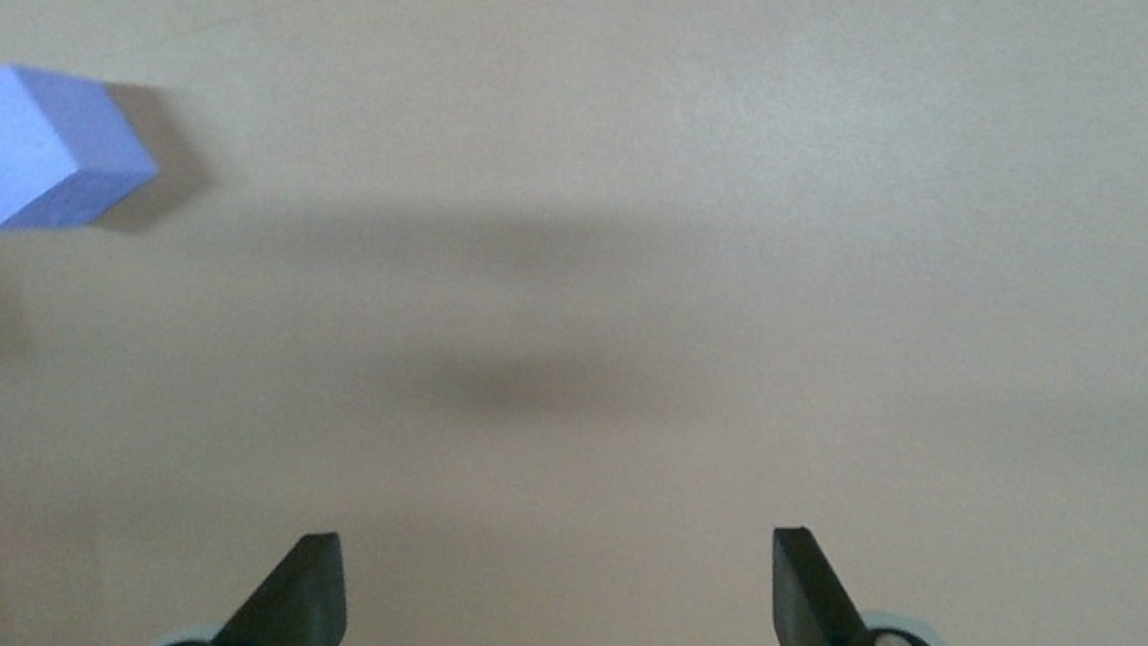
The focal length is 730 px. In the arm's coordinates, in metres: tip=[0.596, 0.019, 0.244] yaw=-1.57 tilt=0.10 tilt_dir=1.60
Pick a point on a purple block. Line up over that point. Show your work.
Purple block: pixel (72, 157)
Going straight down, the gripper lands at: (630, 327)
Gap right in the picture ≈ -0.277 m
Gap up in the picture ≈ 0.096 m
Picture right, in the arm's axes = (cos(yaw), sin(yaw)) = (cos(-1.57), sin(-1.57)) = (0.001, -1.000)
Picture up, in the arm's axes = (-sin(yaw), cos(yaw)) = (1.000, 0.001)
Move = gap right × picture right + gap up × picture up = -0.277 × (0.001, -1.000) + 0.096 × (1.000, 0.001) = (0.096, 0.277) m
Target = tip + move = (0.596, 0.019) + (0.096, 0.277) = (0.692, 0.296) m
Distance to move = √(0.096² + 0.277²) = 0.293 m
Lined up to begin with (within 0.02 m)? 0.293 ≥ 0.02, so no
